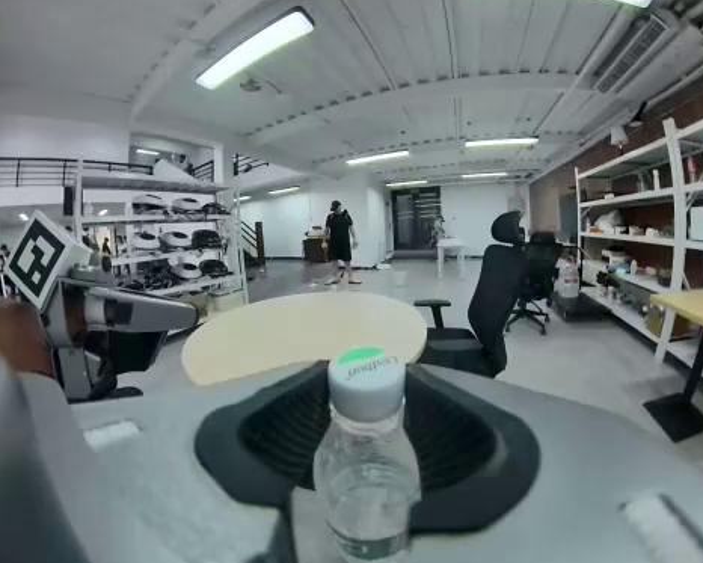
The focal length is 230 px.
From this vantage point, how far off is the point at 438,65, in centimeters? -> 165.9cm
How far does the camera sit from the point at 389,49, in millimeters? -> 1479mm
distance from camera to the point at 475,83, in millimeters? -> 1750mm
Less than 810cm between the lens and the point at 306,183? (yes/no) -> yes
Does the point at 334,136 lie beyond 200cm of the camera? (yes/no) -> yes
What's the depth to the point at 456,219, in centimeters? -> 503.8cm
